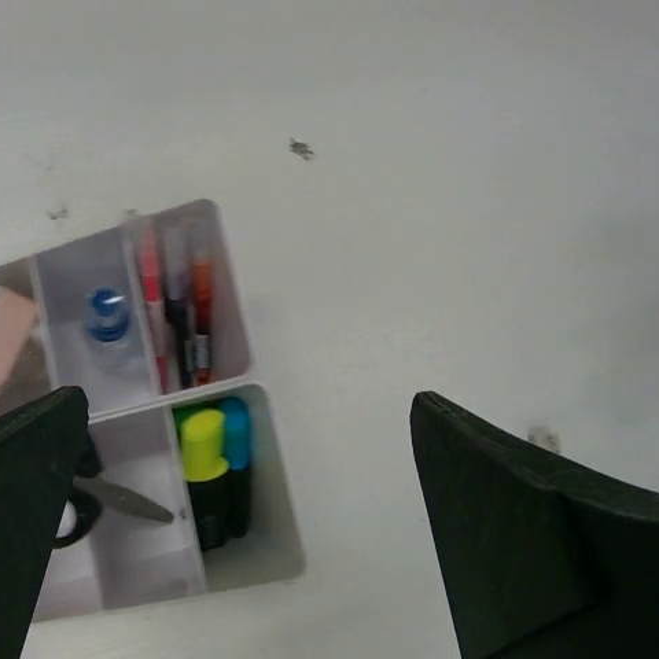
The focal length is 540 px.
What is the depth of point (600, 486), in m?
0.081
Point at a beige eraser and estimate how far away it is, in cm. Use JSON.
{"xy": [0, 332], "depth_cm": 27.1}
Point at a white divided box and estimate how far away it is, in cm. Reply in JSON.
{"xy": [131, 562], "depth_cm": 34.7}
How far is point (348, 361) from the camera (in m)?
0.412
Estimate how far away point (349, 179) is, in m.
0.444
